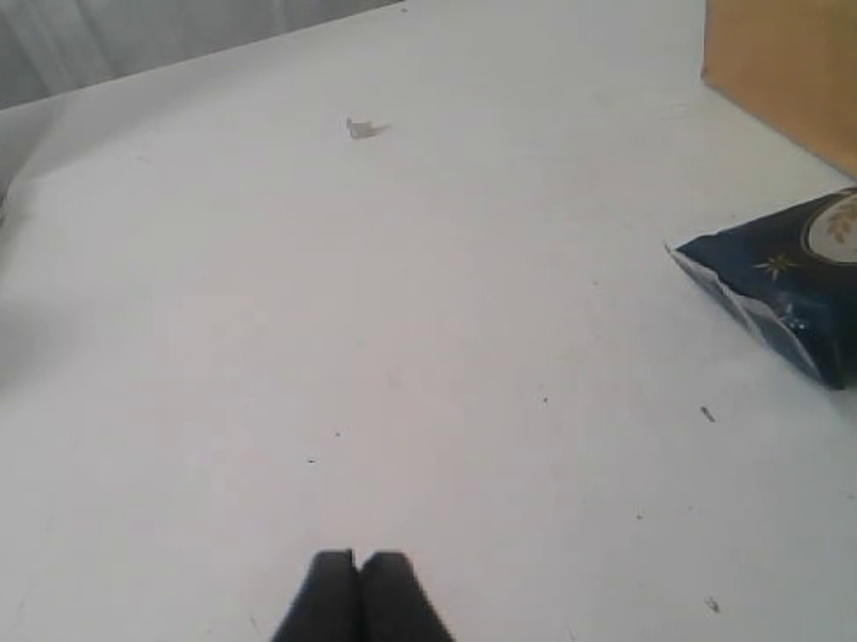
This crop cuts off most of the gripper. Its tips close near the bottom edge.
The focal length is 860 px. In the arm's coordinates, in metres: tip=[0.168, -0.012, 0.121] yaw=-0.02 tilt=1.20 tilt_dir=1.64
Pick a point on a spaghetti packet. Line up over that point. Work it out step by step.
Spaghetti packet: pixel (819, 284)
Where the gripper would land: below the image
Gap right in the image: about 0.140 m
Gap up in the image: about 0.176 m
Image right, in the arm's axes = (cos(yaw), sin(yaw)) = (cos(-0.02), sin(-0.02)) = (1.000, -0.020)
Image up, in the arm's axes = (-sin(yaw), cos(yaw)) = (0.020, 1.000)
Move = gap right * image right + gap up * image up = 0.140 * (1.000, -0.020) + 0.176 * (0.020, 1.000) = (0.144, 0.173) m
Target = tip + move = (0.168, -0.012) + (0.144, 0.173) = (0.312, 0.161) m
Distance to move = sqrt(0.144^2 + 0.173^2) = 0.225 m
Already lined up (within 0.02 m)? 0.225 >= 0.02, so no
